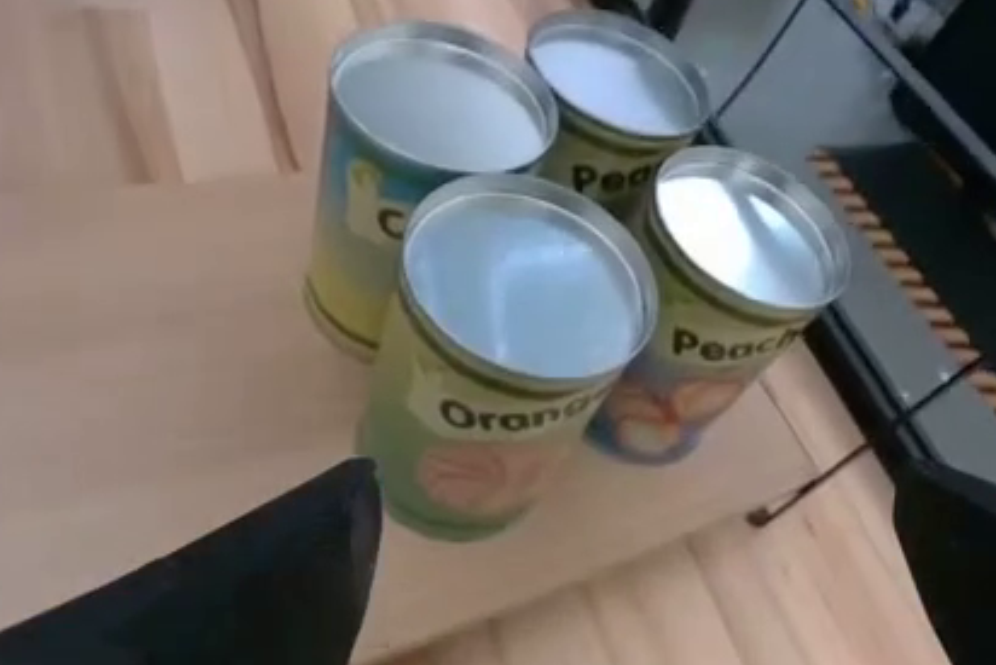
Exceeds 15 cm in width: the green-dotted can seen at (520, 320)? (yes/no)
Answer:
no
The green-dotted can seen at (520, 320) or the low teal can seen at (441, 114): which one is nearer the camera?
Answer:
green-dotted can
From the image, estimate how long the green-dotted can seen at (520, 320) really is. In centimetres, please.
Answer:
11.4
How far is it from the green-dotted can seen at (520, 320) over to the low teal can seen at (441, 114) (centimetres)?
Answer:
7.5
